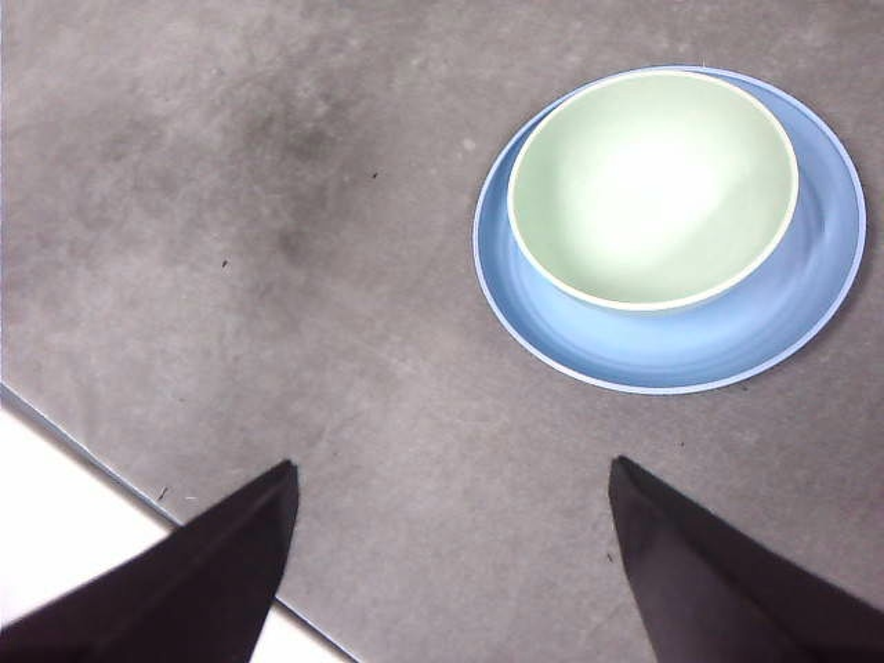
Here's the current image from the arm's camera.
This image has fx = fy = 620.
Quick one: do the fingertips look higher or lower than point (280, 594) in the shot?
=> Higher.
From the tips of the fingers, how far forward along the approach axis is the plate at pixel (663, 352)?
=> Roughly 20.1 centimetres.
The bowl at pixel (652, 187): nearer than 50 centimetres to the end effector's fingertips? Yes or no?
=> Yes.
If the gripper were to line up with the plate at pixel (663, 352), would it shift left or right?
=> Right.
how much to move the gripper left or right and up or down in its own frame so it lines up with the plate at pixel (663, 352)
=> 11.2 centimetres to the right / 6.0 centimetres down.
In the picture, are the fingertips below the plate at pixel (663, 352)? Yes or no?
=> Yes.
